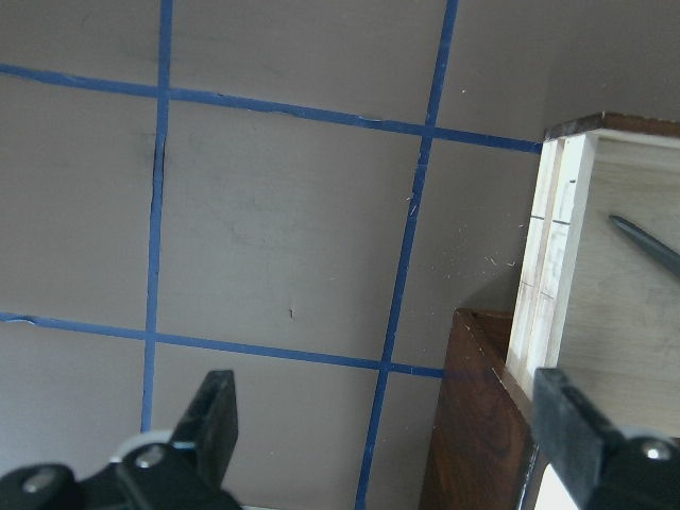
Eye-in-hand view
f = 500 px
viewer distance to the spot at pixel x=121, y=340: 49.9 centimeters
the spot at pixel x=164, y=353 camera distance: 50.3 centimeters
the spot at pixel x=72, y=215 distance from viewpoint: 46.7 centimeters
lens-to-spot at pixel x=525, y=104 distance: 44.7 centimeters
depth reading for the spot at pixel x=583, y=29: 43.2 centimeters
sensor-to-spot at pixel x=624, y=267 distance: 36.3 centimeters
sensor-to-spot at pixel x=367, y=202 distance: 46.7 centimeters
